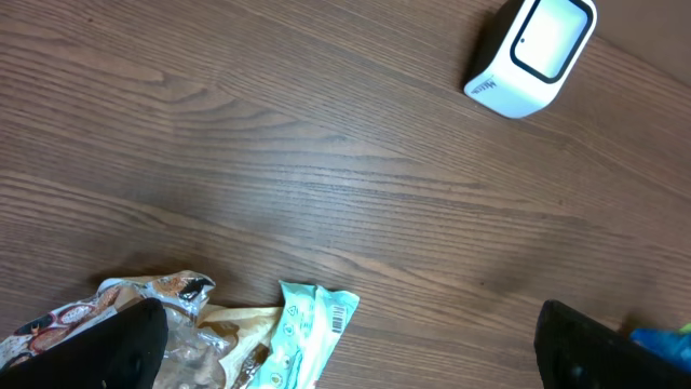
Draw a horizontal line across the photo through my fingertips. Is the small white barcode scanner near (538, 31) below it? no
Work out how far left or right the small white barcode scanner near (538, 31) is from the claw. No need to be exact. right: 20cm
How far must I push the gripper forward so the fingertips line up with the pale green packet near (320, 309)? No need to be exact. 17cm
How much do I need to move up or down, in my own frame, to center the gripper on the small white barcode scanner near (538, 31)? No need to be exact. up: 7cm
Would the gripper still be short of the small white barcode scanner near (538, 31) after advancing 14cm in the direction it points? yes
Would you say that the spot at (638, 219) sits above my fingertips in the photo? yes
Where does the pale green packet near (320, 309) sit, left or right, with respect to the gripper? left
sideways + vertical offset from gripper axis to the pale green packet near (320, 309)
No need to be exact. left: 2cm and down: 16cm
